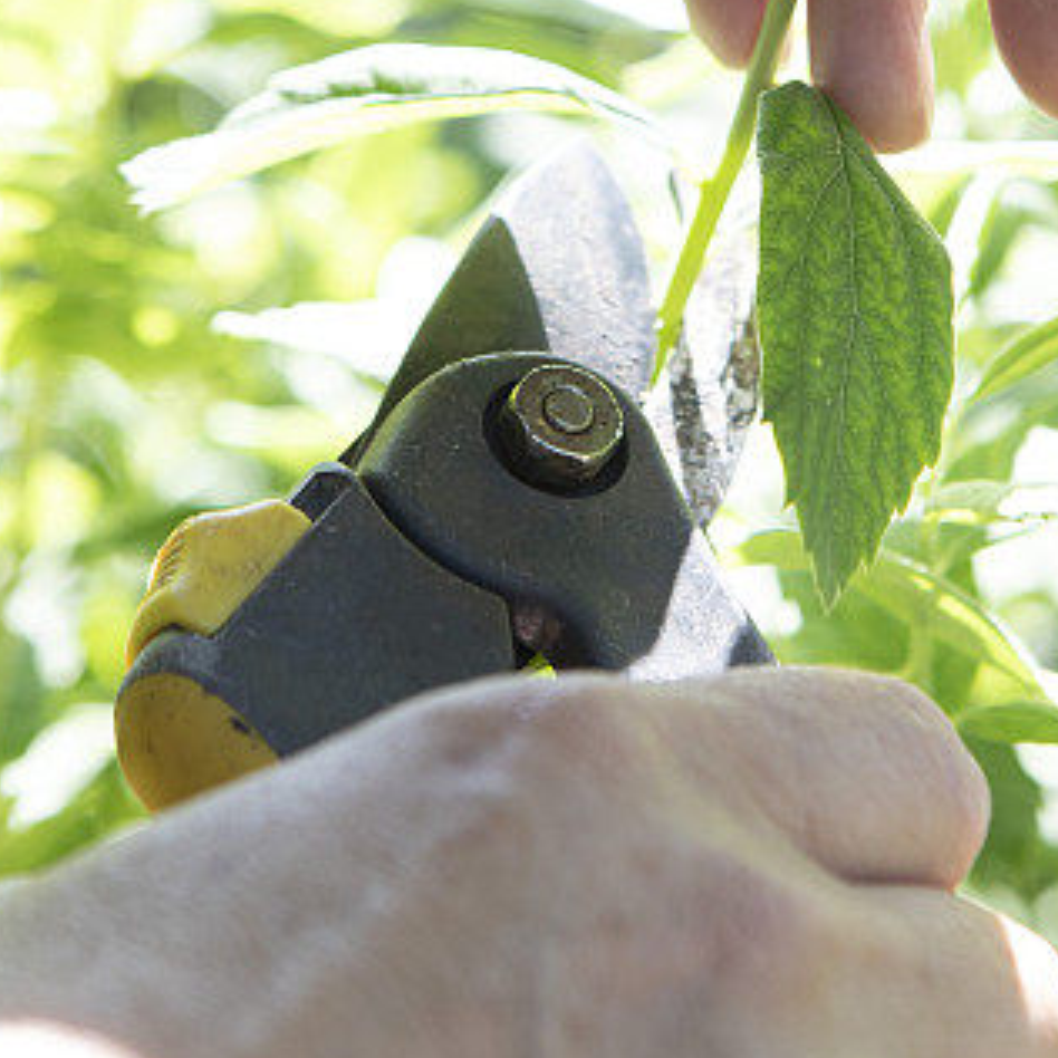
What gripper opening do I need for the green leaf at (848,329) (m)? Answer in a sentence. The green leaf at (848,329) is approximately 0.019 m in width.
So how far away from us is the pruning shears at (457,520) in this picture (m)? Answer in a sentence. Seen from the camera, the pruning shears at (457,520) lies at a depth of 0.401 m.
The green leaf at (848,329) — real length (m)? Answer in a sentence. The longest side of the green leaf at (848,329) is approximately 0.048 m.
